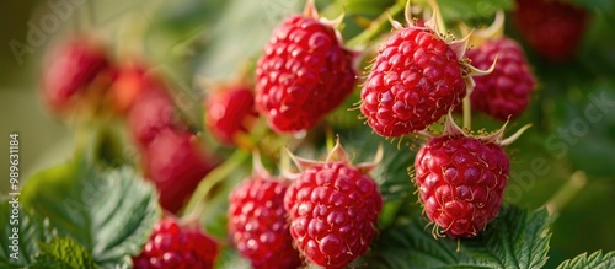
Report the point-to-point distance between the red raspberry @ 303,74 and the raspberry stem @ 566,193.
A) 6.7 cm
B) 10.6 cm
B)
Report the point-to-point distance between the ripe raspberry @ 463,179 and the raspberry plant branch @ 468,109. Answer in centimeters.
2.2 cm
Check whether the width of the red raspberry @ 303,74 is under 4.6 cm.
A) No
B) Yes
B)
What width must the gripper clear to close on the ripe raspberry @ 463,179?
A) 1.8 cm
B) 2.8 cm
A)
